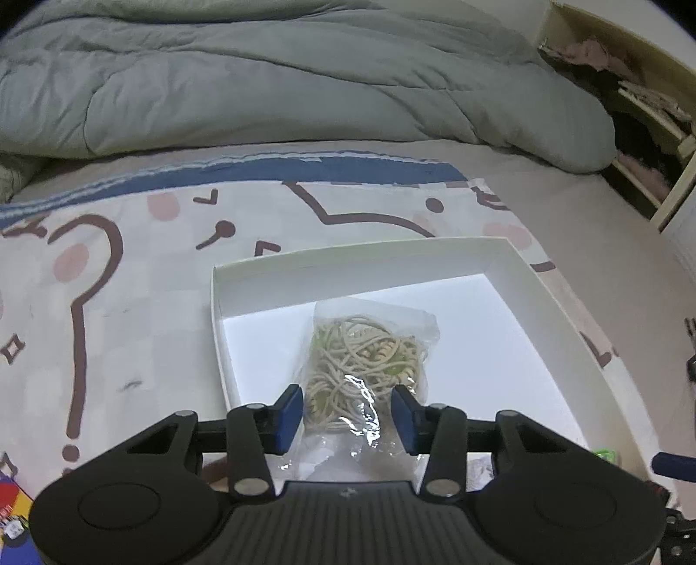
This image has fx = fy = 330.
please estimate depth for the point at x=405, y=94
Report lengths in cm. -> It's 47.0 centimetres away.
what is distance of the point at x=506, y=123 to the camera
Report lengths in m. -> Roughly 0.562 metres.
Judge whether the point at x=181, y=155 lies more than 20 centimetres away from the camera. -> Yep
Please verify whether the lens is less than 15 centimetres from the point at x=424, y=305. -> Nope
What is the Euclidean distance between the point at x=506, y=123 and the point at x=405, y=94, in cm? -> That's roughly 27.0 centimetres.
